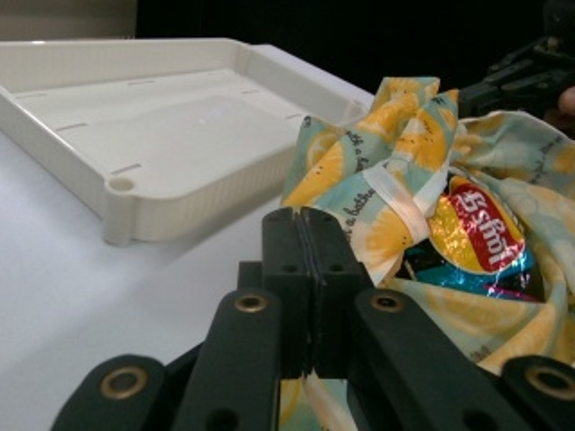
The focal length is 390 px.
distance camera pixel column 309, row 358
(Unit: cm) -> 8.2cm.
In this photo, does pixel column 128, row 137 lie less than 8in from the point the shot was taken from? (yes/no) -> No.
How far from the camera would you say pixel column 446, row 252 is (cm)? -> 18.2cm.
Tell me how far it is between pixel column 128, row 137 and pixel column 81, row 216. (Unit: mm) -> 100mm.
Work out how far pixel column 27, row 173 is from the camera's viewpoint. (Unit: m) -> 0.231m.
